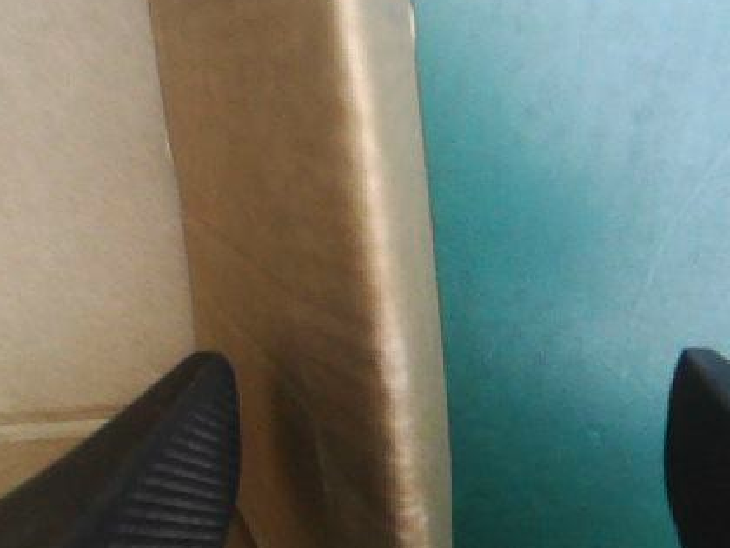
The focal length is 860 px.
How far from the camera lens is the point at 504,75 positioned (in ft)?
0.592

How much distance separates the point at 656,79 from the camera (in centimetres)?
17.9

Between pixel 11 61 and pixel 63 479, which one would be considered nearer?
pixel 63 479

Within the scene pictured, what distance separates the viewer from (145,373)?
0.610 ft

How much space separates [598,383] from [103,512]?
0.454 feet

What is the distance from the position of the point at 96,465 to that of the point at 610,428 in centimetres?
13.8

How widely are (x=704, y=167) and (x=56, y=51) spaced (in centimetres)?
13.7

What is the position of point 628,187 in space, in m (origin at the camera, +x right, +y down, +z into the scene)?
(0.058, -0.019, 0.186)

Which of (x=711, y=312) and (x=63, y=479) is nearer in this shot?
(x=63, y=479)

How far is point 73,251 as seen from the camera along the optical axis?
17.9 cm

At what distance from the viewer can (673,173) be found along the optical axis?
7.26 inches

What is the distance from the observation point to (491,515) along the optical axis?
208mm

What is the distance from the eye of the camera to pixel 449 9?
177 millimetres

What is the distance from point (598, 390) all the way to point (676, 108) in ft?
0.220

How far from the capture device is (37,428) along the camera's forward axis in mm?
188

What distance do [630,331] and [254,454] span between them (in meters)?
0.090

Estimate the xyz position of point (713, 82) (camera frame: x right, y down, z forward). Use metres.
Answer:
(0.075, -0.041, 0.178)

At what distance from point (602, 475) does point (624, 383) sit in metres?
0.023

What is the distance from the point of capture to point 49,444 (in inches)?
7.35

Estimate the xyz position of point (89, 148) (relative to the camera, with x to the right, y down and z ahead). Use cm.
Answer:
(-5.4, -2.5, 17.4)
